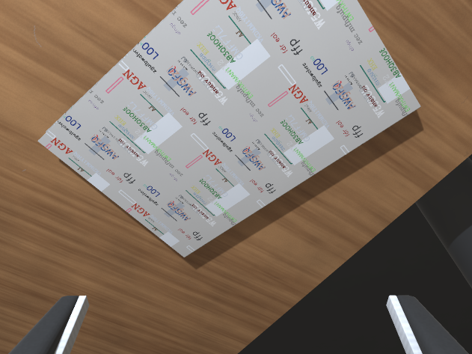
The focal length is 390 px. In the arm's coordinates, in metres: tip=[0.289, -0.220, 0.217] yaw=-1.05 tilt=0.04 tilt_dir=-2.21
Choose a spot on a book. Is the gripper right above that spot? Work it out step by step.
Book: at (233, 103)
Going straight down, the gripper lands at: (232, 101)
Error right in the picture ≈ 0.001 m
Error up in the picture ≈ 0.000 m
Picture right, in the arm's axes = (cos(yaw), sin(yaw)) = (cos(-1.05), sin(-1.05)) = (0.498, -0.867)
Picture up, in the arm's axes = (-sin(yaw), cos(yaw)) = (0.867, 0.498)
Move = error right · picture right + error up · picture up = 0.001 · (0.498, -0.867) + 0.000 · (0.867, 0.498) = (0.000, -0.001) m
New position = tip + move = (0.289, -0.220) + (0.000, -0.001) = (0.289, -0.221) m
Length of the move = √(0.000² + (-0.001)²) = 0.001 m
Lined up (within 0.02 m)? 0.001 < 0.02, so yes
